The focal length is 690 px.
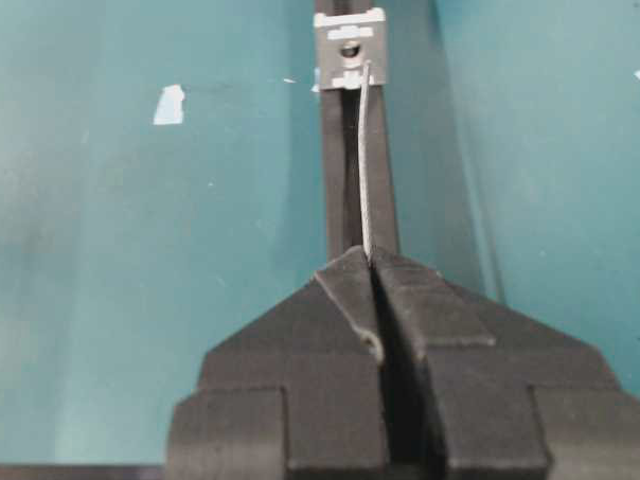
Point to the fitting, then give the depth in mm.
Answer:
(352, 52), 198 mm

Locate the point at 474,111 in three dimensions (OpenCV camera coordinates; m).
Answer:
(0.056, -0.047, 0.250)

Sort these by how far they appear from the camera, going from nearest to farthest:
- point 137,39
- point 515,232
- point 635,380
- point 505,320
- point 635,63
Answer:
point 505,320, point 635,380, point 515,232, point 635,63, point 137,39

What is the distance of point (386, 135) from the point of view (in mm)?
203

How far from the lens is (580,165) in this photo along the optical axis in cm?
23.6

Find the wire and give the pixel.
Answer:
[362, 161]

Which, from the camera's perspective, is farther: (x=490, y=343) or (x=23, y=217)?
(x=23, y=217)

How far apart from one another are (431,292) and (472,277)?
0.11 m

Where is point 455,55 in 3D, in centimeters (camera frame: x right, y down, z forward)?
(5.2, -7.0, 26.3)

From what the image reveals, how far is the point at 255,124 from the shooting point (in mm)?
255

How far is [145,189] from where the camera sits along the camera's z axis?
0.24 meters

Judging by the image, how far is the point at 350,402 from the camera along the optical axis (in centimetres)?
7.6

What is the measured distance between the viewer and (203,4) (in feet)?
0.94

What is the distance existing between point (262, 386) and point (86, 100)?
0.717 feet

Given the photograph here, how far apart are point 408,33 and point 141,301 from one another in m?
0.14

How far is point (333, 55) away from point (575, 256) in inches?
3.92

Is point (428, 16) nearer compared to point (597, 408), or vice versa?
point (597, 408)

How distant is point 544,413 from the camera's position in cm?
7.5

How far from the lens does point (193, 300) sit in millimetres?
223
